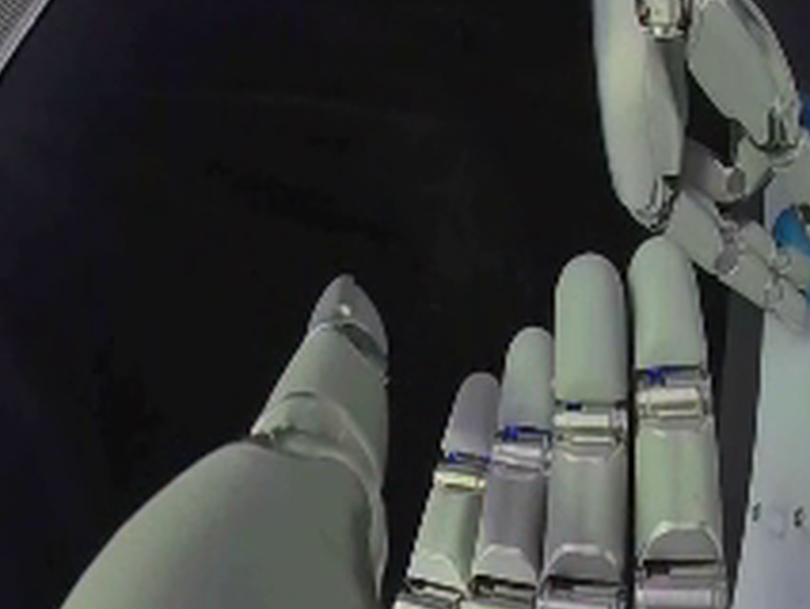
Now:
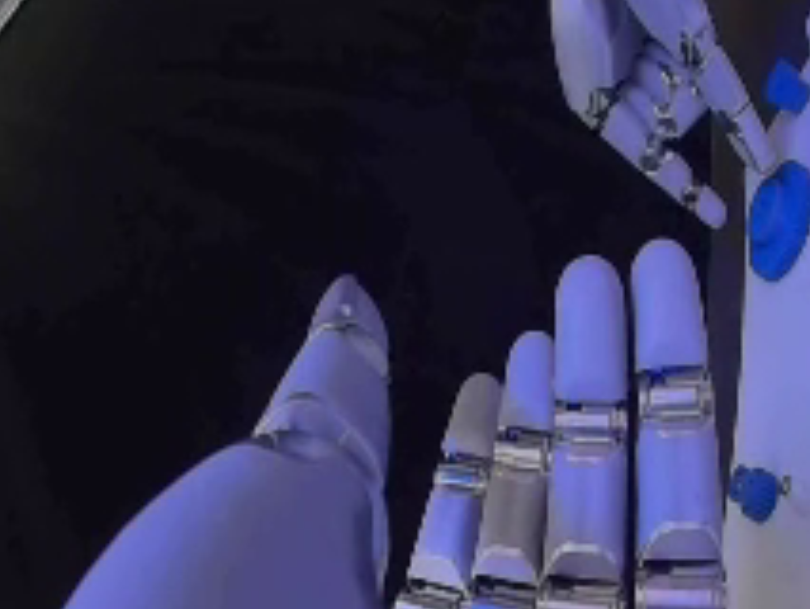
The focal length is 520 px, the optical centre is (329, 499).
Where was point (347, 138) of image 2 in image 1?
[369, 153]
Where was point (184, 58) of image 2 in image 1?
[204, 72]
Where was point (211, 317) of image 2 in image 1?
[238, 333]
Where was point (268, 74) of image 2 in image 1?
[288, 87]
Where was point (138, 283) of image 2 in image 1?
[165, 299]
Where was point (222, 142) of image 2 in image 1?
[245, 157]
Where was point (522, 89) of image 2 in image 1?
[541, 100]
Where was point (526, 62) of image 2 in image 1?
[545, 72]
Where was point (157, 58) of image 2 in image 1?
[178, 72]
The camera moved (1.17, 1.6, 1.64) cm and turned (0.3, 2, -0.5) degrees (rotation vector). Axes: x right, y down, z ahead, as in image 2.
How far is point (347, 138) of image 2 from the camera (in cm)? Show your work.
Match in image 1: (369, 153)
Lens distortion: too large to triangulate
Depth ≈ 68.0 cm
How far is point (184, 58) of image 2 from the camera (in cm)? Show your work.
Match in image 1: (204, 72)
Lens distortion: too large to triangulate
Depth ≈ 77.9 cm
